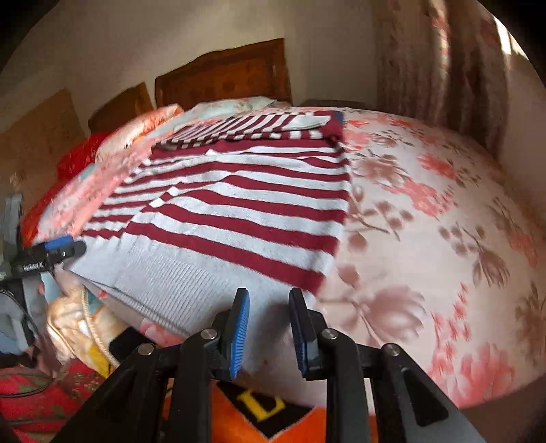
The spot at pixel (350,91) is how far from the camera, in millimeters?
Close to 1345 mm.
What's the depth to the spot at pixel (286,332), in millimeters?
120 mm or so.
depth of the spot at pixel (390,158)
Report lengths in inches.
I'd say 9.7 in.
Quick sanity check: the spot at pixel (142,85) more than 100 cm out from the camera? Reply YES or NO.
YES
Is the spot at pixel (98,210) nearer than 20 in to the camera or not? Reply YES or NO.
YES
